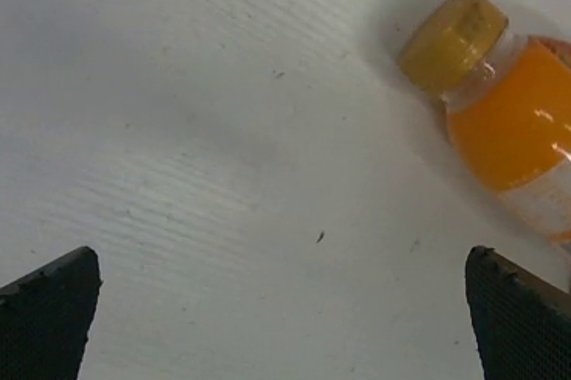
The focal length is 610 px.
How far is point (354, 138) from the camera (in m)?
0.251
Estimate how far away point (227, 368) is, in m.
0.269
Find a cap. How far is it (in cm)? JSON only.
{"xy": [464, 25], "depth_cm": 21.0}
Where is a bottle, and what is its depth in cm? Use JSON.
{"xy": [554, 137], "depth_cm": 20.8}
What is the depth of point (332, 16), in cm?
23.2
